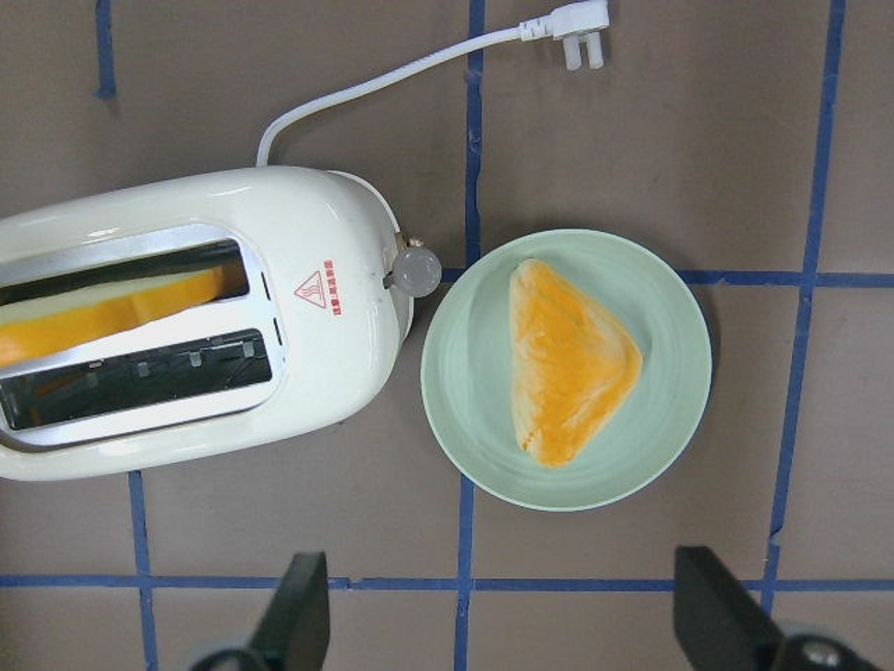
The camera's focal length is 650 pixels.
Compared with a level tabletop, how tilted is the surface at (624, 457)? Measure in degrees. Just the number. 15
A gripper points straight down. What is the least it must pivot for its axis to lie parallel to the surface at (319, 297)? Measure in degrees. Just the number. 88
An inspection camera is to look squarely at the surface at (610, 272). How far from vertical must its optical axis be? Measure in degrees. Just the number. 15
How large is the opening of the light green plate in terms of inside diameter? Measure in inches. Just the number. 8
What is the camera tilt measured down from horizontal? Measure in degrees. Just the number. 79
